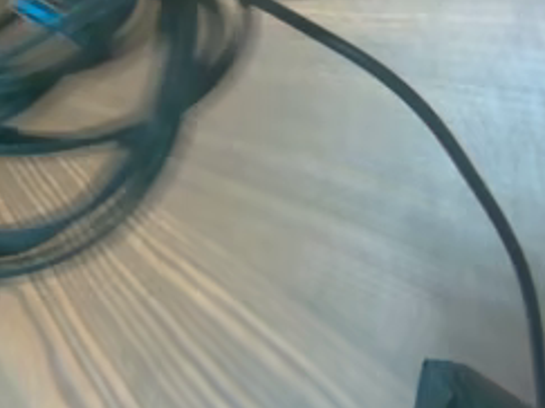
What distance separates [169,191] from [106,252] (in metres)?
0.063

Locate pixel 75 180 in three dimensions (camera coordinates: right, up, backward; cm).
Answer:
(-14.0, 1.6, -50.0)

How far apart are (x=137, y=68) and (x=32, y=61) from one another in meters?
0.377

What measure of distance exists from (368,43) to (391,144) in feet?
0.182

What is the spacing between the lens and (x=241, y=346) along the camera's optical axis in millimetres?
331

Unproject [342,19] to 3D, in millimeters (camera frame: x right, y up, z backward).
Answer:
(32, 89, -350)

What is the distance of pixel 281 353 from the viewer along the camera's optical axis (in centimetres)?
31.3

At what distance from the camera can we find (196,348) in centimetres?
35.1

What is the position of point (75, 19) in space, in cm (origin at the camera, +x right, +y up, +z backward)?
(-3.3, 3.0, -11.5)

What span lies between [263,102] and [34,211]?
0.241 meters

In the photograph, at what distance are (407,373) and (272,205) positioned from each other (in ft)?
0.347

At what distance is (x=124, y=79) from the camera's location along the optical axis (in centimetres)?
49.4

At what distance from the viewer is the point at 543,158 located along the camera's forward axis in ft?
0.843

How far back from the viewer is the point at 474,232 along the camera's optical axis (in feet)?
0.875

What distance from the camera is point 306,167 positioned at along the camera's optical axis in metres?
0.337

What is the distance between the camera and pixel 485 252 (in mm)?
262

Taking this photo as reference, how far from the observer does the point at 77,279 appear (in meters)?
0.455

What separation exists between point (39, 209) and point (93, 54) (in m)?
0.438
